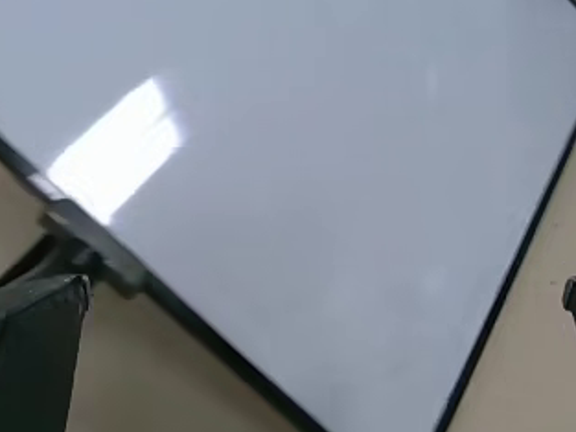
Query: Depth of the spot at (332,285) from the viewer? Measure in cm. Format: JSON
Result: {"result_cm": 23}
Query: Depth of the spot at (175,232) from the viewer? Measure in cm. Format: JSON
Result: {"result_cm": 20}
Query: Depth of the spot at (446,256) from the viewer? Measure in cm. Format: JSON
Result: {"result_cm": 26}
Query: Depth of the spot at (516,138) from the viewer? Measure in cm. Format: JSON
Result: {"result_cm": 30}
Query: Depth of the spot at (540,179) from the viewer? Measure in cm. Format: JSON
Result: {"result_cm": 30}
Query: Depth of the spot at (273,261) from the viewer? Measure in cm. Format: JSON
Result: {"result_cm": 22}
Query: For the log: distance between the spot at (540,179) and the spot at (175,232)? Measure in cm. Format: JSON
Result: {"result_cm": 17}
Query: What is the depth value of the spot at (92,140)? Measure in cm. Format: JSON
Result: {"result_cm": 20}
